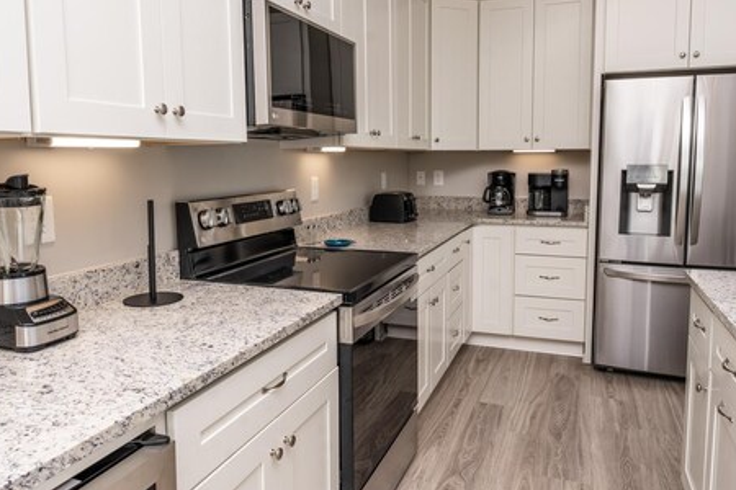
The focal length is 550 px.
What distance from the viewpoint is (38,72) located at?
1000 millimetres

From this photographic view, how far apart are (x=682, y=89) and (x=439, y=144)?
1.43 meters

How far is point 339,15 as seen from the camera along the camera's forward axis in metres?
2.20

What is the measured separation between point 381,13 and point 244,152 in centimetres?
108

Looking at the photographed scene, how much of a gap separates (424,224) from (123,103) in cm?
234

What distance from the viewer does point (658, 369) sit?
315cm

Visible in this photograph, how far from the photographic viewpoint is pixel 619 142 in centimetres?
302

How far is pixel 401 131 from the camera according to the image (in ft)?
10.0

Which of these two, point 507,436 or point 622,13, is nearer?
point 507,436

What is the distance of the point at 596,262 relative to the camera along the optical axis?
3.25m

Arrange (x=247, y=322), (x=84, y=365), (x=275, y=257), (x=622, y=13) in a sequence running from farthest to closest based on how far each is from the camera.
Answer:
1. (x=622, y=13)
2. (x=275, y=257)
3. (x=247, y=322)
4. (x=84, y=365)

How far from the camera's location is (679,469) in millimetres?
2292

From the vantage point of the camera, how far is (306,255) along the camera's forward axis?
229cm

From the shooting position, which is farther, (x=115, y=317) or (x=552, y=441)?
(x=552, y=441)

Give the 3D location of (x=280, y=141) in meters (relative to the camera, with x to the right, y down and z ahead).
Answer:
(-0.37, -0.45, 2.35)

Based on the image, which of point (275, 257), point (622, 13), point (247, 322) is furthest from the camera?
point (622, 13)

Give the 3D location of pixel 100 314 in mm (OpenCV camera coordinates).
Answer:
(-689, 177, 1443)

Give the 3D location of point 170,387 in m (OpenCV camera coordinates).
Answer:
(-0.35, 0.25, 0.99)

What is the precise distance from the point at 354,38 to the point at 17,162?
1470 millimetres

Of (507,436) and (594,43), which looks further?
(594,43)

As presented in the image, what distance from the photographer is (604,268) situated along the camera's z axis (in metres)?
3.20

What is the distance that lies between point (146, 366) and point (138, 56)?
0.68 m

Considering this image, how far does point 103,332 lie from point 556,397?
7.89 feet
